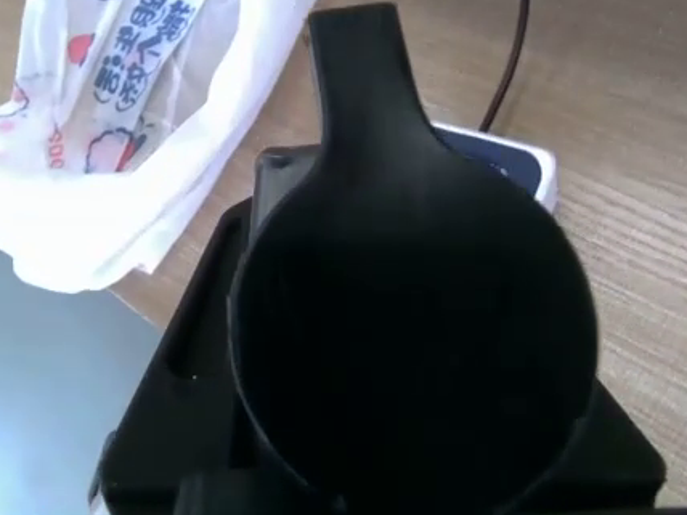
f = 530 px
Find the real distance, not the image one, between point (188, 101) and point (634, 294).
The straight-line distance between point (188, 101) and point (634, 294) is 31.3 centimetres.

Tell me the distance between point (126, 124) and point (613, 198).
The direct distance between point (126, 124) and point (613, 198) works out to 33.9 centimetres.

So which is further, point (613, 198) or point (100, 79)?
When point (613, 198) and point (100, 79) are compared by camera distance, the farther is point (100, 79).

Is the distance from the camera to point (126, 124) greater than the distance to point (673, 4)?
Yes.

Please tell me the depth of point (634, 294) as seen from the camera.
Along the camera's viewing axis, point (634, 294) is 26.4 centimetres out.

